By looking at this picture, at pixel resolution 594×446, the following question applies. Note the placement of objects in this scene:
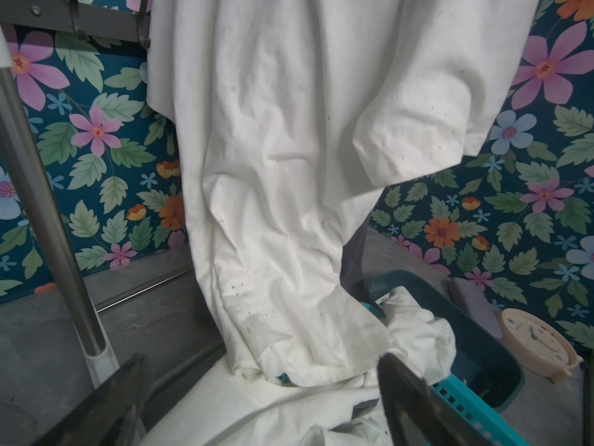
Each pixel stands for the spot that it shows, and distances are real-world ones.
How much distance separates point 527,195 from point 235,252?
2.285 ft

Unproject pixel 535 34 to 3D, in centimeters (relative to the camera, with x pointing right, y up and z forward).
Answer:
(47.9, 35.8, 56.8)

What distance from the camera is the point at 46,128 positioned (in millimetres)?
320

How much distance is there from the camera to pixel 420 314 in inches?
14.71

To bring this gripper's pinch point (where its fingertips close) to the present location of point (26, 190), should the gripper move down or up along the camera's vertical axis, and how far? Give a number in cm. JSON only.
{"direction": "up", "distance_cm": 7.5}

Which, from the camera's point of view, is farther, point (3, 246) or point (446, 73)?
point (3, 246)

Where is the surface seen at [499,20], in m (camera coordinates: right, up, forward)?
(0.165, 0.156, 0.227)

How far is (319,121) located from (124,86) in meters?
0.321

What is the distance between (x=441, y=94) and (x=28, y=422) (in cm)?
55.8

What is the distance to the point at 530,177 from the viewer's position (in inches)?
24.87

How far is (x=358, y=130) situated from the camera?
250 mm

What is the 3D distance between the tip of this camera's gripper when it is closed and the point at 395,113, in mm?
218

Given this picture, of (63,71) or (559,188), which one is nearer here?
(63,71)

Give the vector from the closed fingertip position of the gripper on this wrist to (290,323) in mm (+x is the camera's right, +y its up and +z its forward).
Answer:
(2, -72, 232)

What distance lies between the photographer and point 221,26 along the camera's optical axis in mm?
262

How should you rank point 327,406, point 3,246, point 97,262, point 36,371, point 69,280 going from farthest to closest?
point 97,262
point 3,246
point 36,371
point 327,406
point 69,280

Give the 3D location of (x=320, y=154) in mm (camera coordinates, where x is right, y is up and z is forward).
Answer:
(27, 82, 321)

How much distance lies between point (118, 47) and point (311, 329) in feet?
1.535

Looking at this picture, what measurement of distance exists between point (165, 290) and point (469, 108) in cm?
51.0

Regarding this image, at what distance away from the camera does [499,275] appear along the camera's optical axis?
722 millimetres

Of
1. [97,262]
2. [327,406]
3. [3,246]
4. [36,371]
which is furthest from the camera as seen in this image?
[97,262]

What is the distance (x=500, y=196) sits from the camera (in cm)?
67.8

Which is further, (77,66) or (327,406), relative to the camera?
(77,66)

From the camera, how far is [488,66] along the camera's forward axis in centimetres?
23.6

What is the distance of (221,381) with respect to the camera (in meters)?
0.260

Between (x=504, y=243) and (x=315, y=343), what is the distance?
637 millimetres

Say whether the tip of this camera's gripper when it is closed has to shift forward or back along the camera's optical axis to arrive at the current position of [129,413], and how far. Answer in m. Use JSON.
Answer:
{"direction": "back", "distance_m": 0.020}
